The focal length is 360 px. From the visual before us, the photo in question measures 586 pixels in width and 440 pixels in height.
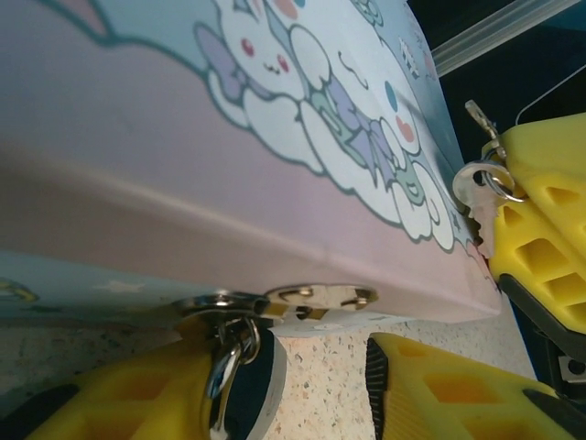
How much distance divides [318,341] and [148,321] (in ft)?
0.292

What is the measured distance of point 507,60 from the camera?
0.610 metres

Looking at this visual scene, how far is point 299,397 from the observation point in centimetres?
13.3

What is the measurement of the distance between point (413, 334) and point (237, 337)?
0.620ft

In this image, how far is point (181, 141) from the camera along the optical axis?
0.031m

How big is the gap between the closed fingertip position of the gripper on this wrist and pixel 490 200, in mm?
65

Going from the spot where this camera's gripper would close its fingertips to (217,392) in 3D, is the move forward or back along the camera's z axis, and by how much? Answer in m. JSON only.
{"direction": "back", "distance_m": 0.021}

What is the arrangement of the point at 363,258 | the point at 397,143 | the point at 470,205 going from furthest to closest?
the point at 470,205 → the point at 397,143 → the point at 363,258

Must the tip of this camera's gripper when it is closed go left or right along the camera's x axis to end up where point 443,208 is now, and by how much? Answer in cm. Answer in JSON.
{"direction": "right", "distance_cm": 3.6}

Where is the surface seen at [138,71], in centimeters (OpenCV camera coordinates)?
(-1.3, -1.2, 3.0)

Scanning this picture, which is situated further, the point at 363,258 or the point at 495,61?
the point at 495,61

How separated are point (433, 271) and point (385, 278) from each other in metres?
0.020

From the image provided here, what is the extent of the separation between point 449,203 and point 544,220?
24mm

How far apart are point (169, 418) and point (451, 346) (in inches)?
10.69

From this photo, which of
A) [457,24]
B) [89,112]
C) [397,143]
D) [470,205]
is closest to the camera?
[89,112]

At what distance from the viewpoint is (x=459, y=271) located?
83 millimetres

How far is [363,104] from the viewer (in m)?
0.066

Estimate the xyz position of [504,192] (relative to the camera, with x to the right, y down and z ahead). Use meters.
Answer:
(0.054, -0.007, 0.091)

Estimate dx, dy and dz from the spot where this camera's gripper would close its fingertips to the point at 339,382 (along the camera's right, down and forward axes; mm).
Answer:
(19, 36, 60)

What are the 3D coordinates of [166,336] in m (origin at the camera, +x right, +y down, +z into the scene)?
(-0.036, 0.033, 0.100)

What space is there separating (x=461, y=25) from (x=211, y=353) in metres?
0.719

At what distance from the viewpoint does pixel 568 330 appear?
104mm

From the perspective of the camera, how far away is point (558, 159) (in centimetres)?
8.3

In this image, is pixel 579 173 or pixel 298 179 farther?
pixel 579 173

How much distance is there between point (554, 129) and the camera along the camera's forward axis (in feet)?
0.287

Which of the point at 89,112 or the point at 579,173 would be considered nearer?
the point at 89,112

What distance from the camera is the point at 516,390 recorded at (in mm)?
62
